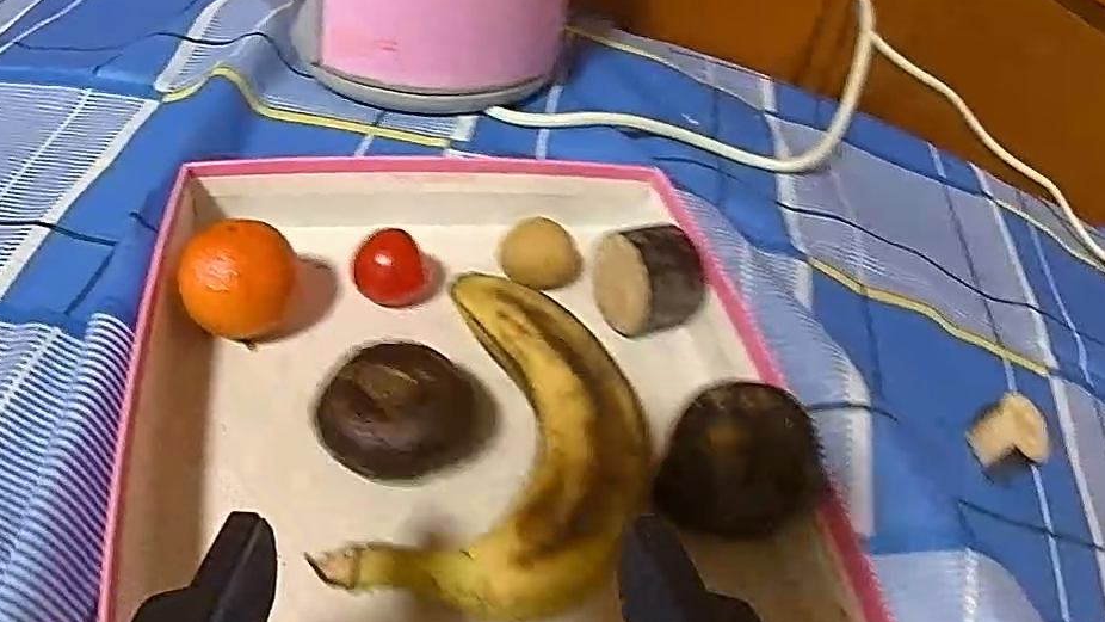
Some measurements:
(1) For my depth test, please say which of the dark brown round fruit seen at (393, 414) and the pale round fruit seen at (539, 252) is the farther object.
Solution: The more distant is the pale round fruit.
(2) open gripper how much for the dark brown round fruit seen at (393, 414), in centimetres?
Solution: I'd put it at 4.5 centimetres.
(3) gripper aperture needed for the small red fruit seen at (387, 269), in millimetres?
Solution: Probably around 24 millimetres.
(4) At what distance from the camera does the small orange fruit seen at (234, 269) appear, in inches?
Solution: 8.5 inches or so.
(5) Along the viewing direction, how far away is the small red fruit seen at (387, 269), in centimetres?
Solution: It's about 24.1 centimetres away.
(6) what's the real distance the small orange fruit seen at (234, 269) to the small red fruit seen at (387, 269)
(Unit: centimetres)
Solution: It comes to 5.2 centimetres.
